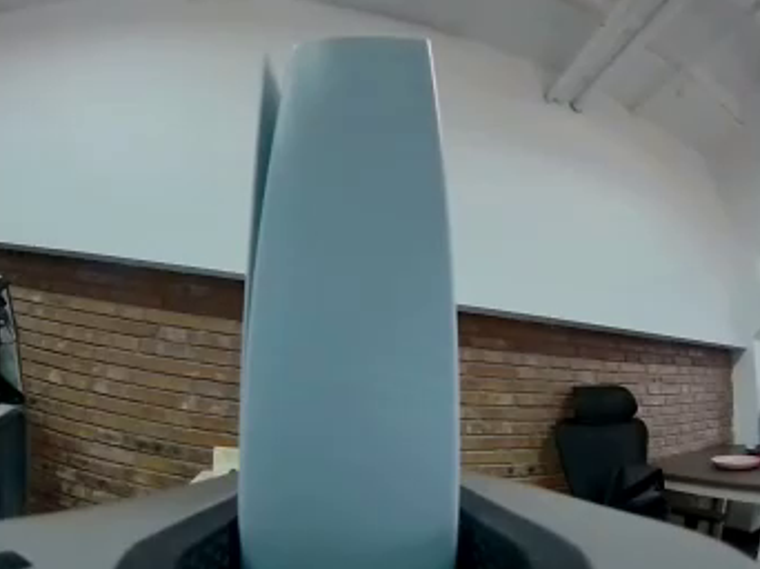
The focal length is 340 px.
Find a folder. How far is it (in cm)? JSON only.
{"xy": [338, 410], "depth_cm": 7.6}
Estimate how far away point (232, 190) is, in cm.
113.3
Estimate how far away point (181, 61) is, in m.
1.223
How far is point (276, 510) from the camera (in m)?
0.070
